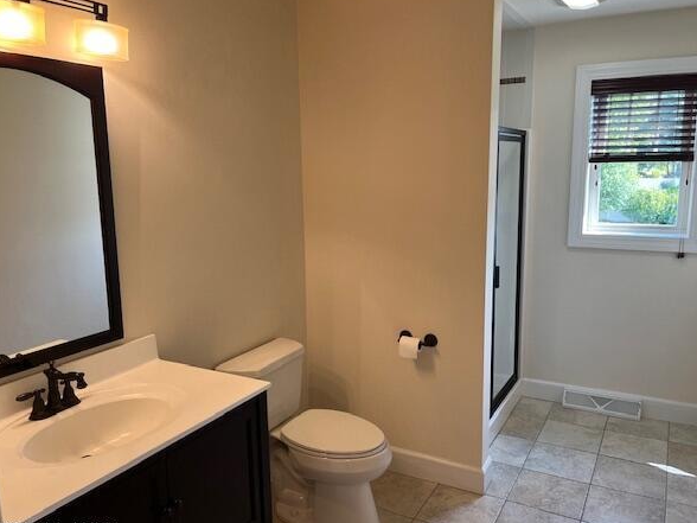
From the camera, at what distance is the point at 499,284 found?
3331mm

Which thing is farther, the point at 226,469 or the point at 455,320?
the point at 455,320

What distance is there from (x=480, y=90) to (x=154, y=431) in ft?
6.14

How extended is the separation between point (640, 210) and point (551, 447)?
153cm

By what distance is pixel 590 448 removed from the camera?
316 centimetres

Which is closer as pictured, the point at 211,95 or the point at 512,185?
the point at 211,95

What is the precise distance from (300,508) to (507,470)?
3.67ft

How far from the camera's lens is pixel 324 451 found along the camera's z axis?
91.6 inches

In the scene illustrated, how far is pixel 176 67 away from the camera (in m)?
2.18

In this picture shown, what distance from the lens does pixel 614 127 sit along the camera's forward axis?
3403mm

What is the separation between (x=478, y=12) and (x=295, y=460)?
6.74 feet

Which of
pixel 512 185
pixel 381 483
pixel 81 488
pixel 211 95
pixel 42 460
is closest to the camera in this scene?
pixel 81 488

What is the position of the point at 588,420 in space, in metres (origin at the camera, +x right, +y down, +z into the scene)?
(1.49, 0.98, 3.49)

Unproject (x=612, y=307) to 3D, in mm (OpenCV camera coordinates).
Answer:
(1654, 290, 3548)

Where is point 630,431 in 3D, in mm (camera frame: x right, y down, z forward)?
(1672, 1007, 3350)

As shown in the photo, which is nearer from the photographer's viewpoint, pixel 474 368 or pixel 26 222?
pixel 26 222

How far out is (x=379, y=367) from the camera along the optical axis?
294cm

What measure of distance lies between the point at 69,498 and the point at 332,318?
1836mm

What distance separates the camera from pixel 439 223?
2.66m

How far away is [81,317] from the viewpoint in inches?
74.6

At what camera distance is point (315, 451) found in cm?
234

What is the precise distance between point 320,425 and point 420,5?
6.28 ft

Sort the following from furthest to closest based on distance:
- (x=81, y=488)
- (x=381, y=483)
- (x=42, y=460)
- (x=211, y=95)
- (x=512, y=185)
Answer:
(x=512, y=185) → (x=381, y=483) → (x=211, y=95) → (x=42, y=460) → (x=81, y=488)
